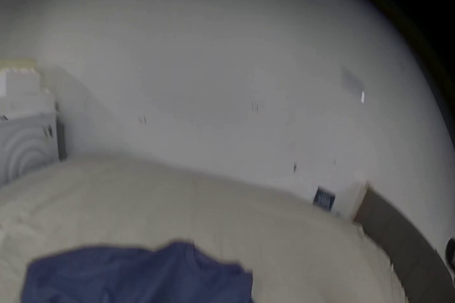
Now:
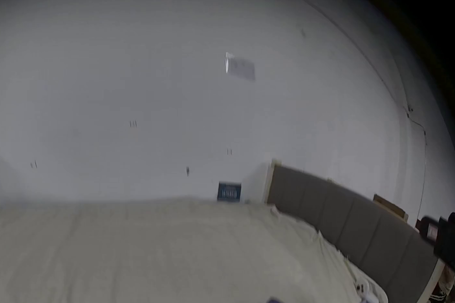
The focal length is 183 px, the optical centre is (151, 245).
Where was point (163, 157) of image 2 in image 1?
[276, 147]
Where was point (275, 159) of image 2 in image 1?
[368, 181]
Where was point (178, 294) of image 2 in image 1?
[310, 282]
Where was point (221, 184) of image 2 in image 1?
[319, 190]
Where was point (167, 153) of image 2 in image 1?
[280, 145]
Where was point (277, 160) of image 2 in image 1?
[370, 183]
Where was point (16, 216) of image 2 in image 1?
[119, 166]
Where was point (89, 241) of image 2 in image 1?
[220, 210]
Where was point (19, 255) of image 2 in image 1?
[144, 204]
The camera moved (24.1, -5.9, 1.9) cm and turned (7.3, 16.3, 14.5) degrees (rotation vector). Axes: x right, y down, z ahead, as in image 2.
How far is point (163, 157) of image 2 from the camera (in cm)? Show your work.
Match in image 1: (276, 147)
Lens distortion: too large to triangulate
Depth by eye: about 101.4 cm
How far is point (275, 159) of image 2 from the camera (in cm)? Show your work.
Match in image 1: (368, 181)
Lens distortion: too large to triangulate
Depth by eye: about 101.7 cm
